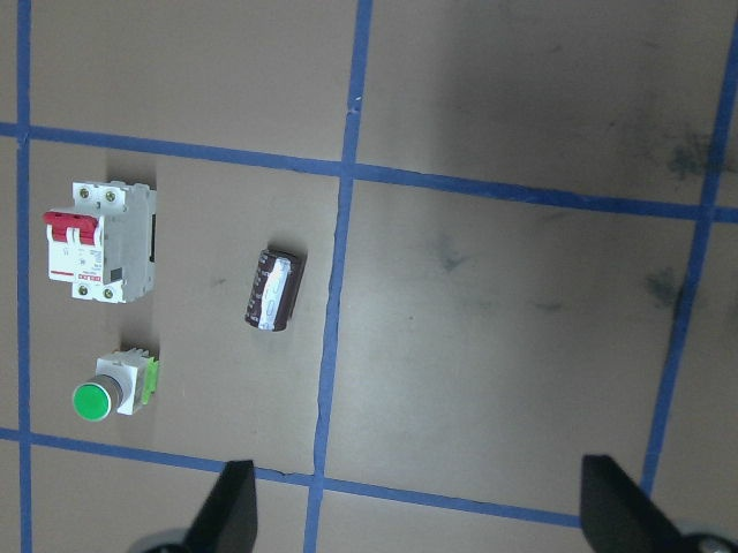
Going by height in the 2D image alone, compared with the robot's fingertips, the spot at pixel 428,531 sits lower.
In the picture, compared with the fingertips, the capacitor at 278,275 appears higher.
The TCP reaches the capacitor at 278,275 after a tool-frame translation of 8 cm to the left, 4 cm up and 20 cm forward.
